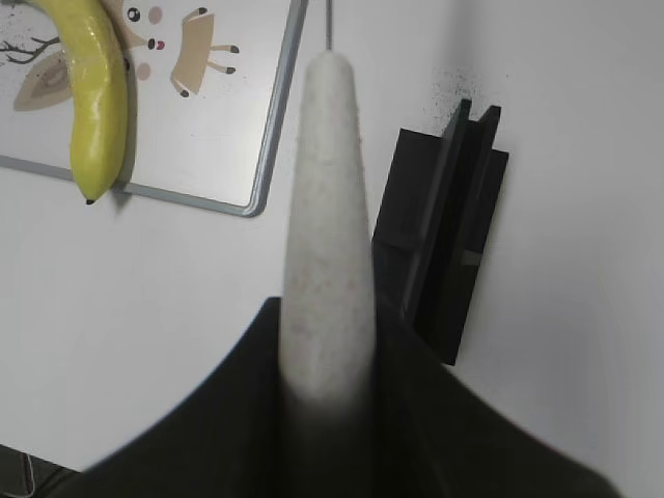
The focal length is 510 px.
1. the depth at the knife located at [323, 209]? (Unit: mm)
99 mm
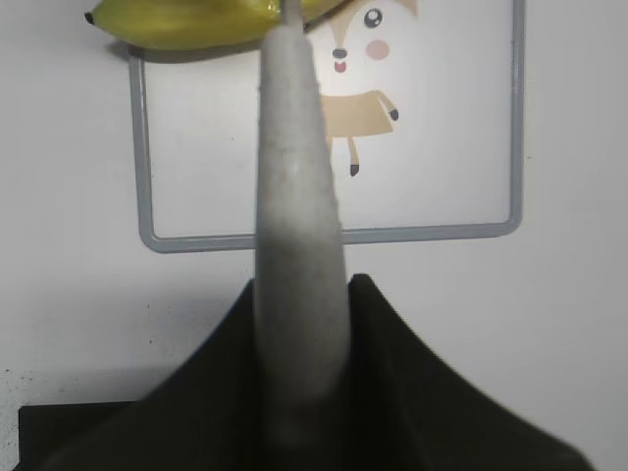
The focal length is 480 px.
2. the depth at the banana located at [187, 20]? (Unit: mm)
234 mm
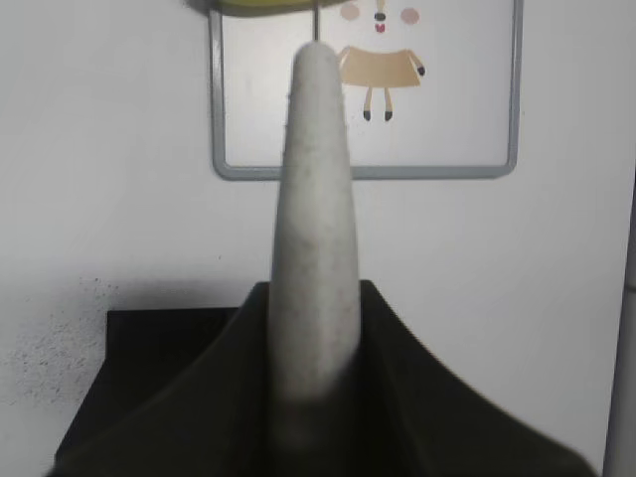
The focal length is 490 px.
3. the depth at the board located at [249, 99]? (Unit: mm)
322 mm
